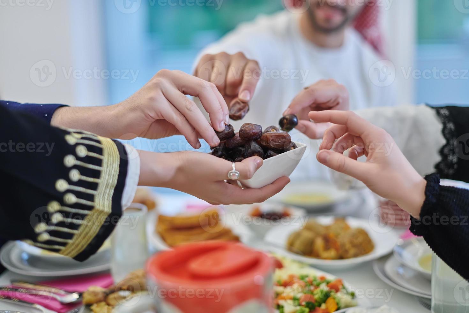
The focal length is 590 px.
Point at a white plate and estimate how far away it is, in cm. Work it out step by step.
Location: (367, 225)
Opposite edges: (267, 241), (396, 241)
Size in pixels = 396 - 267 = 129 px
Actual size ~ 24.5 cm
Distance from the camera = focal length * actual size / size in pixels = 590 * 24.5 / 129 = 112.1 cm
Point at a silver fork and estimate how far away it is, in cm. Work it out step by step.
Location: (47, 289)
Opposite edges: (10, 281), (80, 297)
Size in pixels = sqrt((80 - 10)**2 + (297 - 281)**2) = 72 px
Actual size ~ 11.5 cm
Distance from the camera = focal length * actual size / size in pixels = 590 * 11.5 / 72 = 94.2 cm
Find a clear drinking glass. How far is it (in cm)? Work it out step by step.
Location: (129, 242)
Opposite edges: (120, 280), (137, 203)
Size in pixels = sqrt((137 - 120)**2 + (280 - 203)**2) = 79 px
Actual size ~ 13.3 cm
Distance from the camera = focal length * actual size / size in pixels = 590 * 13.3 / 79 = 99.3 cm
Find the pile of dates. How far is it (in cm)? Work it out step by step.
Location: (254, 141)
Opposite edges: (211, 148), (289, 135)
Size in pixels = sqrt((289 - 211)**2 + (148 - 135)**2) = 79 px
Actual size ~ 11.5 cm
Distance from the camera = focal length * actual size / size in pixels = 590 * 11.5 / 79 = 85.9 cm
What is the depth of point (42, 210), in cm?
72.9
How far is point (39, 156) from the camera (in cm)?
72.6
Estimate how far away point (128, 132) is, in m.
0.97
